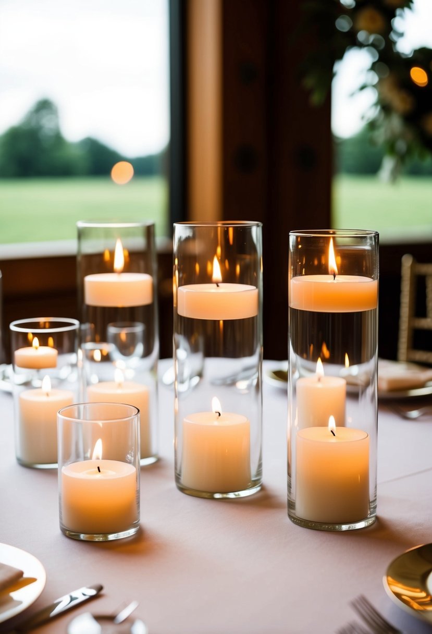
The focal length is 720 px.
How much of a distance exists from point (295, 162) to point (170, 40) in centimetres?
74

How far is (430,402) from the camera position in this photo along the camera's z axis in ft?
4.39

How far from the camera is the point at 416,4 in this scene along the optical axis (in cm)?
300

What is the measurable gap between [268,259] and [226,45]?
909mm

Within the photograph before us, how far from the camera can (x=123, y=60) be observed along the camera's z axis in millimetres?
2922

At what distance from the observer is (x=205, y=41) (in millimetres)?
2930

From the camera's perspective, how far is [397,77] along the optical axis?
9.03 ft

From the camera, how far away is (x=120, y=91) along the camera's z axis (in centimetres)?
293

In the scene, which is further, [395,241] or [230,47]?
[395,241]

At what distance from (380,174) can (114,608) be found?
2.98 m

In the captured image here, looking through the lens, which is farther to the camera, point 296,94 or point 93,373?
point 296,94

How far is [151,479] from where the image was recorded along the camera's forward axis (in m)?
0.98

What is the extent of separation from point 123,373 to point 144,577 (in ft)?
1.43

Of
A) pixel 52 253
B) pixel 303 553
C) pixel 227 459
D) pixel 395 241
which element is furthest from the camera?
pixel 395 241

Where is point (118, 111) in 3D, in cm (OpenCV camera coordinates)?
(-40, -83, 293)

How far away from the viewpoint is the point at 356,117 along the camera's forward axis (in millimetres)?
3484

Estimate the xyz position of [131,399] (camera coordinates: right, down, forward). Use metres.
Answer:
(-0.12, 0.12, 1.04)

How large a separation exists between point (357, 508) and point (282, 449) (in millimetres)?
294

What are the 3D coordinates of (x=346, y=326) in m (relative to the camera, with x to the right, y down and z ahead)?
(0.15, 0.01, 0.82)

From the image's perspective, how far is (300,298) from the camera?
2.70 feet

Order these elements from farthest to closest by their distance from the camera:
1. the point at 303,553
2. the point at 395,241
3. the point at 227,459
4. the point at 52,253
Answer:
the point at 395,241
the point at 52,253
the point at 227,459
the point at 303,553

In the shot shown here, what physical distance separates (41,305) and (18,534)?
1949 mm

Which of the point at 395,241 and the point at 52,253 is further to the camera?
the point at 395,241
